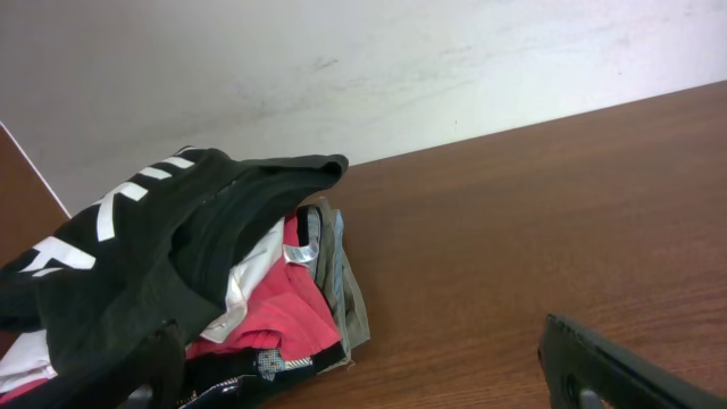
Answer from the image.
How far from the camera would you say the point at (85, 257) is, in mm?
It's roughly 286 mm from the lens.
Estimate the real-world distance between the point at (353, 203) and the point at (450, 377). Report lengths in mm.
Around 295 mm, point to point.
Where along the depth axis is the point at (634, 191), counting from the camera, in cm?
Estimated at 40.7 cm.
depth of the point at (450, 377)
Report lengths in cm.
Somewhere near 26.6 cm.
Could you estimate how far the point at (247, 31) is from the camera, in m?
Looks like 0.531 m.
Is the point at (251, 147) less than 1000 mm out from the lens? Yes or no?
Yes.
